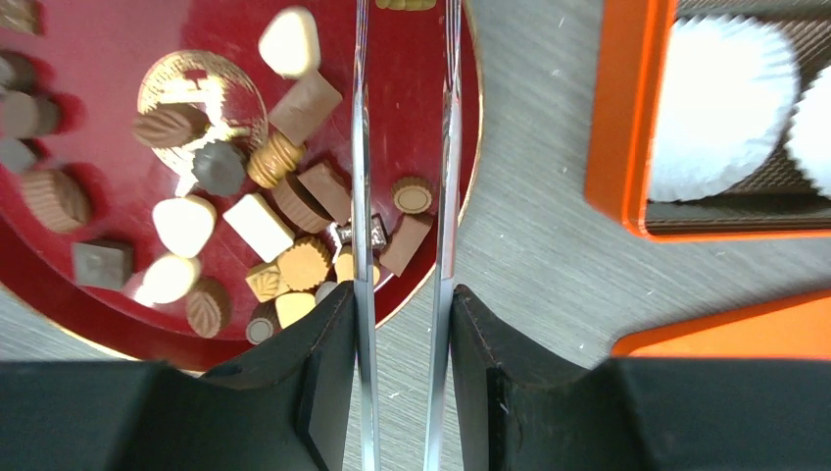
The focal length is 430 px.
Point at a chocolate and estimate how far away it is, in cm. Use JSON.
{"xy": [301, 112], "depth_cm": 21.7}
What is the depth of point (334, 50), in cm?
22.3
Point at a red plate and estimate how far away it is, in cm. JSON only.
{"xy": [105, 39], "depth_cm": 22.1}
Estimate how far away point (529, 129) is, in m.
0.240
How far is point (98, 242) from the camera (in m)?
0.245
